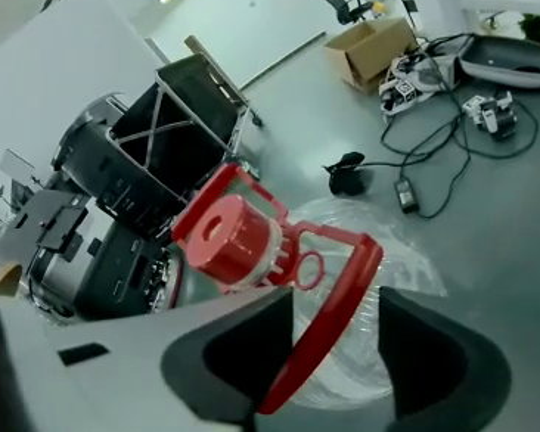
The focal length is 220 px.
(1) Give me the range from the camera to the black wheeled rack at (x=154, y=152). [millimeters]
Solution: Roughly 1277 millimeters
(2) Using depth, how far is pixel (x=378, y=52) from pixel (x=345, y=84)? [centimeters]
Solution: Roughly 49.8 centimeters
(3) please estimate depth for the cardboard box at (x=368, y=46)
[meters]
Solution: Roughly 0.865 meters
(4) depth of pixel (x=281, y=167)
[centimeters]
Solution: Roughly 124.9 centimeters
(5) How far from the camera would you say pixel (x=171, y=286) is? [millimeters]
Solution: Roughly 1276 millimeters
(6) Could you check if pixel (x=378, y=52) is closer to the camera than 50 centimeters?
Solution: No
